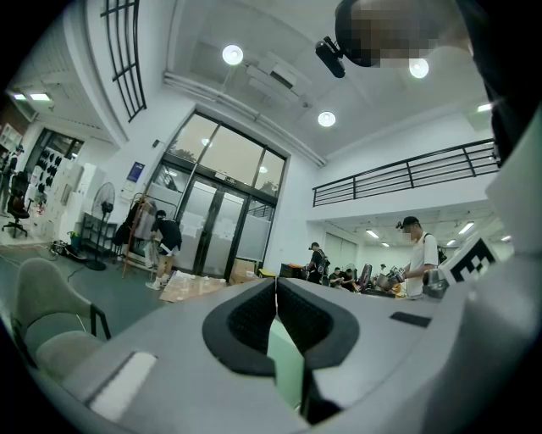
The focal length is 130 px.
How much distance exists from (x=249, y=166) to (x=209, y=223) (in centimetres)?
194.4

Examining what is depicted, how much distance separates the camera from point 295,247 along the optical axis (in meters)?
3.750

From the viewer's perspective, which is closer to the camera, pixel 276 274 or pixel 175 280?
pixel 175 280

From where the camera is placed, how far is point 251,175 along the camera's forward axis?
354.9 centimetres

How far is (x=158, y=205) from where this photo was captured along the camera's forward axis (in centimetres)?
218.9

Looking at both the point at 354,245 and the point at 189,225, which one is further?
the point at 354,245

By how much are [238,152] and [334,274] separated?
15.463 feet

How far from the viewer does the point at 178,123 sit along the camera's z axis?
2.299 m

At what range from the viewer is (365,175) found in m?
2.854

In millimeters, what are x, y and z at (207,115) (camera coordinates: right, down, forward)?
(-1880, -2951, 2951)

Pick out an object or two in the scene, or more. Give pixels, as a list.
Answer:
- holder (286, 364)

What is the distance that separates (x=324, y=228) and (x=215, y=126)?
194.12 inches

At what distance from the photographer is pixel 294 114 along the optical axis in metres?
3.506

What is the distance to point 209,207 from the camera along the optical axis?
2895 millimetres

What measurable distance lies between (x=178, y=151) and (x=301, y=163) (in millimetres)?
3722

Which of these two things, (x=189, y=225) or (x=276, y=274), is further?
(x=276, y=274)

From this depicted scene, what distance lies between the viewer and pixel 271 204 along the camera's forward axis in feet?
12.418

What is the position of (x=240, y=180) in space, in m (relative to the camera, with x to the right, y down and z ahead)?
(-0.845, -0.957, 3.363)
